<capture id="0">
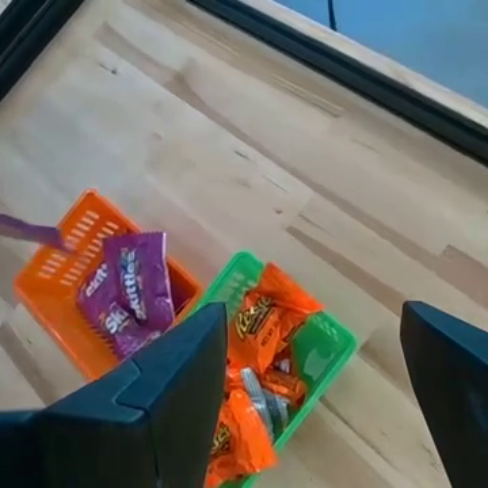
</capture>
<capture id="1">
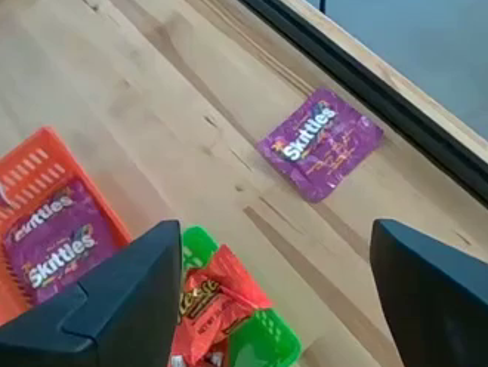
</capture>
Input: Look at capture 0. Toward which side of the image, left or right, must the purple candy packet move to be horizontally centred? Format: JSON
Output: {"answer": "right"}
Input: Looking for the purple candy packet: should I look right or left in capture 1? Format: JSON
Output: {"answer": "right"}
